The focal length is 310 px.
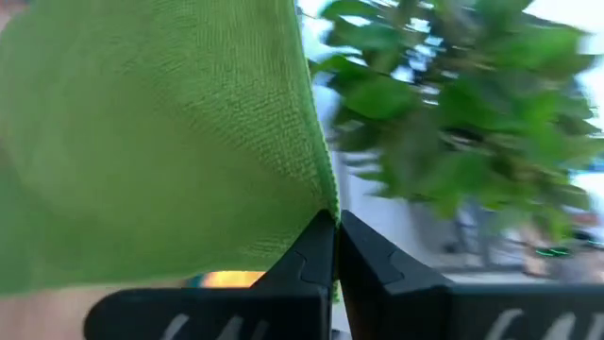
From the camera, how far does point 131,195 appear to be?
14.5 cm

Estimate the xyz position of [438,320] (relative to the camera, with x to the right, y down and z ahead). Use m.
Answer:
(0.017, 0.019, 0.039)

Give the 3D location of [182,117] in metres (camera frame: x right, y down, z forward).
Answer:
(-0.056, -0.024, 0.139)

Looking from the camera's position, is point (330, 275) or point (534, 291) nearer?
point (534, 291)

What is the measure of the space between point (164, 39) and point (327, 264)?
0.13m

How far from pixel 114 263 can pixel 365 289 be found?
135mm

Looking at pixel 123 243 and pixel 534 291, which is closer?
pixel 534 291

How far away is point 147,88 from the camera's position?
0.14m

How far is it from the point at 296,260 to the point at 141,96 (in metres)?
0.12

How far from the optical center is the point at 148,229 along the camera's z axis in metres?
0.14

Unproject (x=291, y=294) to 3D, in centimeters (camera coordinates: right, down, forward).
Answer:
(-0.2, 1.4, 3.5)

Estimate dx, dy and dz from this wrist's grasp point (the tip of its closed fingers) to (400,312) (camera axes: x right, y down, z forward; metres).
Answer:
(0.005, 0.005, -0.058)

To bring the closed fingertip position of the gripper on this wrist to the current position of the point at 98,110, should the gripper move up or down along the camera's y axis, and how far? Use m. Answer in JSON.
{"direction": "up", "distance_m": 0.048}

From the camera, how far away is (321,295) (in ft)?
0.12

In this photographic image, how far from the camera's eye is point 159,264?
14.6 centimetres

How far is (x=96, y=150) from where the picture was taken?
0.15 meters

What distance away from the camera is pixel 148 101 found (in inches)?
5.60

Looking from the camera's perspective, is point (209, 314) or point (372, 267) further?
point (372, 267)

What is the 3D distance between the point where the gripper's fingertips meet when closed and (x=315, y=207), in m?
0.01

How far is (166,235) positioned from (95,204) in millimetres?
40

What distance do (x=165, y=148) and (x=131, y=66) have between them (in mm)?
43

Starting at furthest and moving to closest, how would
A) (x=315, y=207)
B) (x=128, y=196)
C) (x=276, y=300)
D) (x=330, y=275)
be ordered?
1. (x=128, y=196)
2. (x=315, y=207)
3. (x=330, y=275)
4. (x=276, y=300)

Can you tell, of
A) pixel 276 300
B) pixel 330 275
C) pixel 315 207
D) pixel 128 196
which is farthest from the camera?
pixel 128 196

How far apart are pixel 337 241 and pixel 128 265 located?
11.6 centimetres

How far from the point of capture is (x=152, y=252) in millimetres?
146

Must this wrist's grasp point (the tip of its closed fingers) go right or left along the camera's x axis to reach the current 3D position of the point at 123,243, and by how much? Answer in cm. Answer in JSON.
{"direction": "left", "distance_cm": 9.9}

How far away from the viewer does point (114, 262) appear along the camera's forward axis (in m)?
0.15
